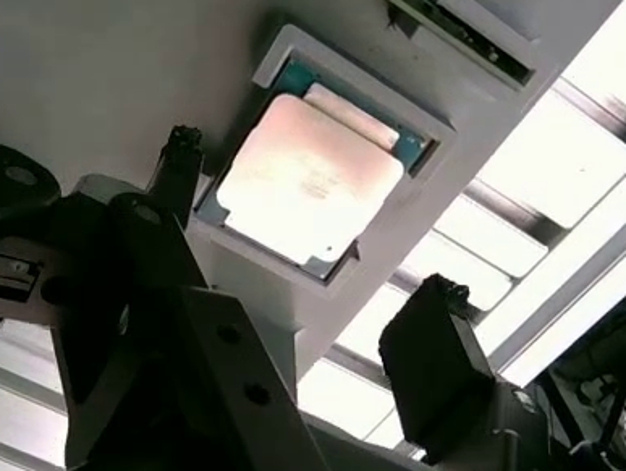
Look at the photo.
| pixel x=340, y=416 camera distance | 26 cm |
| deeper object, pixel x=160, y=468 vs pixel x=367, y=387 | pixel x=367, y=387 |
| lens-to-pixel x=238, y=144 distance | 18 cm |
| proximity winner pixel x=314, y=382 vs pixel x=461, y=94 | pixel x=461, y=94 |
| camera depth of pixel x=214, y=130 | 19 cm |
